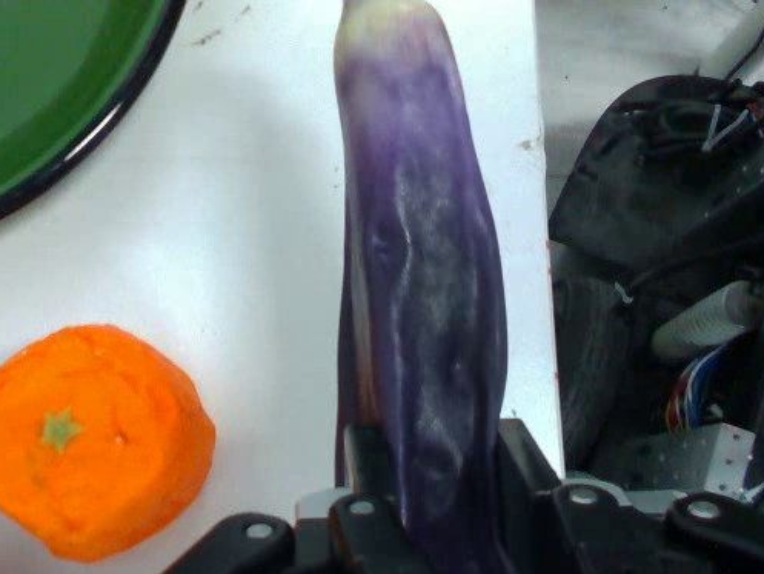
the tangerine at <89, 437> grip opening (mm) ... 61
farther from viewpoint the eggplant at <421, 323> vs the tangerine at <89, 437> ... tangerine
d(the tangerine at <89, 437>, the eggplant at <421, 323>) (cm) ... 8.7
